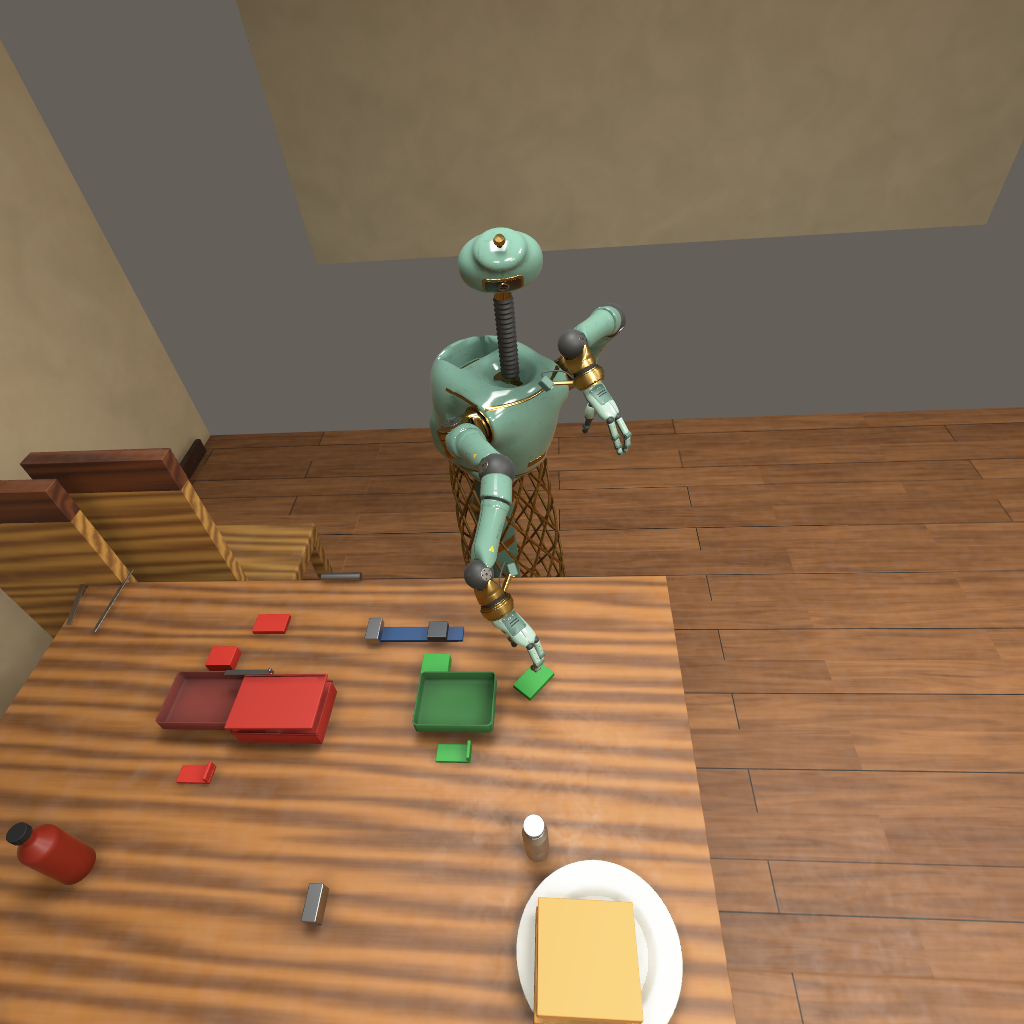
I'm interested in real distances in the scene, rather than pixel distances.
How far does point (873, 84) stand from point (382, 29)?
11.013ft

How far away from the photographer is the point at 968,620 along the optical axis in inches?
96.31

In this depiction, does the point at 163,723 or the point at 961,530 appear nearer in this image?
the point at 163,723

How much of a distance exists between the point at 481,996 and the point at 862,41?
18.058 feet

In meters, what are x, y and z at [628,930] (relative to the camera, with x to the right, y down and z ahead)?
(0.179, 0.642, 0.963)

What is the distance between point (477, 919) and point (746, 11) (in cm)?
517.3

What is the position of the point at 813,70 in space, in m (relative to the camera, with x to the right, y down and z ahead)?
(2.043, -2.992, 4.251)

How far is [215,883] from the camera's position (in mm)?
1121

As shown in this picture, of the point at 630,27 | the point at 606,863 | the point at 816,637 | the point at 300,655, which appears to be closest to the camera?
the point at 606,863

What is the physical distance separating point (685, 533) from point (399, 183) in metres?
3.730

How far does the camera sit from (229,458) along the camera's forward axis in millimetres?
3559

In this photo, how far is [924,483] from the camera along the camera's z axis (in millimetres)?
2984

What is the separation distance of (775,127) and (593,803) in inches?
196.90

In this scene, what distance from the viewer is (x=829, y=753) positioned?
6.987ft

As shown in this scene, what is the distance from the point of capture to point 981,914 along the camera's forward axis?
1.779 metres

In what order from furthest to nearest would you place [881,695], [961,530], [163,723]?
[961,530], [881,695], [163,723]

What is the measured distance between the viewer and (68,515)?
1471mm

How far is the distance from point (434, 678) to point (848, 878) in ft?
4.851

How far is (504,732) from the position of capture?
1277mm

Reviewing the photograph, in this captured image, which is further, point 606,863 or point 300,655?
point 300,655

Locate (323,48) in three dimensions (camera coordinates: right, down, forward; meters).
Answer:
(-1.292, -3.177, 4.299)

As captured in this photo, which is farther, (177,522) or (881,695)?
(881,695)

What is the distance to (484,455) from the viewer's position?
124.9cm
